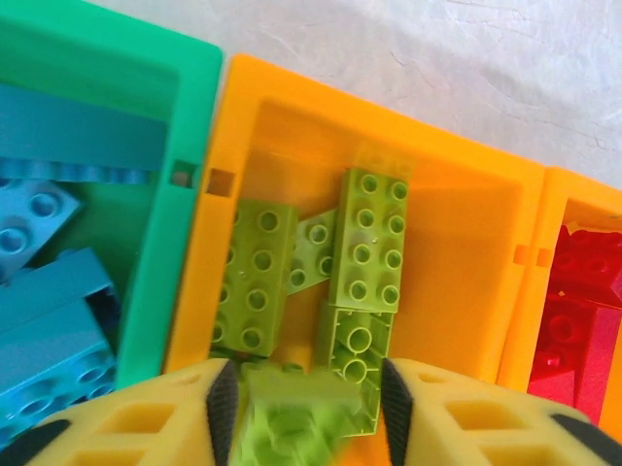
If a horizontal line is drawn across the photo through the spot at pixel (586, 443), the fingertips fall above it.
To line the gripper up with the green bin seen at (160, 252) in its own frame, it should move 0.038 m to the left and 0.024 m up.
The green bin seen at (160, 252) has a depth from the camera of 0.099 m.
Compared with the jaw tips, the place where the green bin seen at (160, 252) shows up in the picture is higher.
